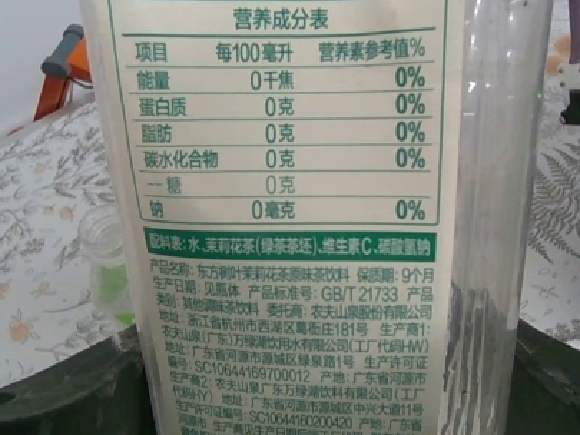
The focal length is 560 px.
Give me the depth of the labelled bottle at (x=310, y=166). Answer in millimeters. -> 69 mm
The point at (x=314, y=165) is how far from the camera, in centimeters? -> 6.9 cm
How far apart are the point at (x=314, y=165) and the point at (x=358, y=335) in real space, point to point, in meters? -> 0.023 m
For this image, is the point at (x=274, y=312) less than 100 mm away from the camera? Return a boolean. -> true
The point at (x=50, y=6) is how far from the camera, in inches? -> 22.6 in
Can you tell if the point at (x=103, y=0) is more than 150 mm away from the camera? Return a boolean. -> false
